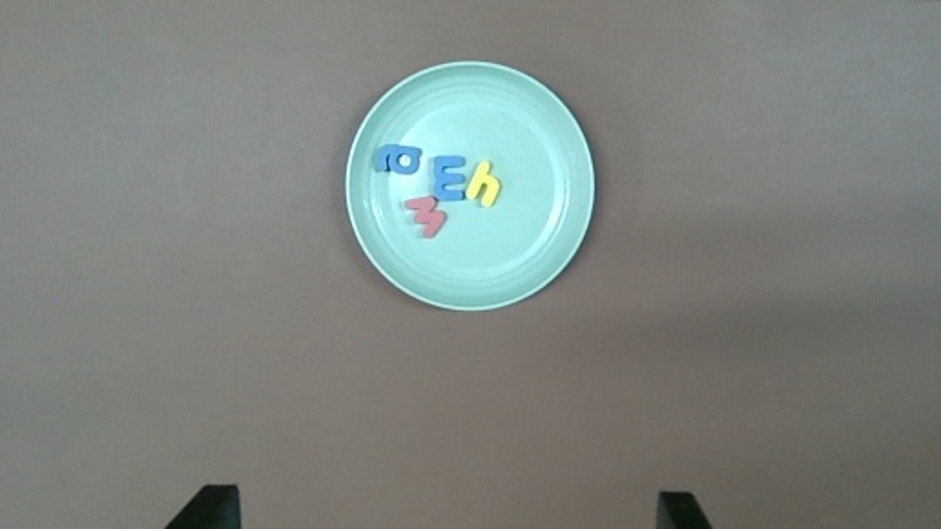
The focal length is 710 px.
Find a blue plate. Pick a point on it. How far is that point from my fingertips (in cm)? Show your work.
Where the fingertips would meet: pixel (450, 526), depth ≈ 16.4 cm
Blue plate: pixel (478, 232), depth ≈ 59.1 cm
Ahead = object depth - fingertip depth = 59.1 - 16.4 = 42.7 cm
Right of the fingertips ≈ -0.3 cm
Down from the fingertips ≈ -8.5 cm
Straight-line distance = √(ahead² + right² + down²) = √(42.7² + (-0.3)² + (-8.5)²) = 43.5 cm
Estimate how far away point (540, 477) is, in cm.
62.7
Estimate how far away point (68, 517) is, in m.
0.619
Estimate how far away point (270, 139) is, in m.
0.586
